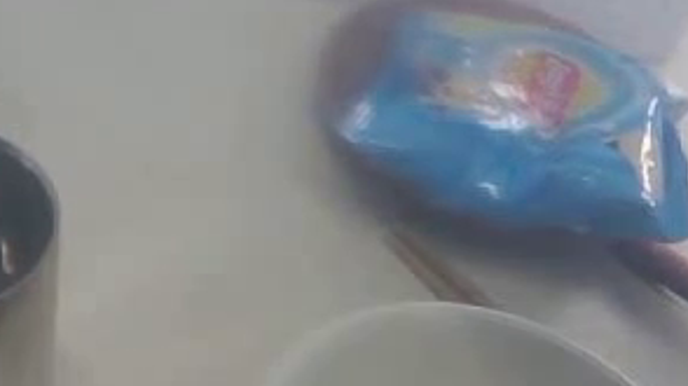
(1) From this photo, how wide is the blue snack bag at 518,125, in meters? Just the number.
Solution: 0.124
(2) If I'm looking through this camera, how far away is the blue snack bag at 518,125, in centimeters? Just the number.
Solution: 42.5
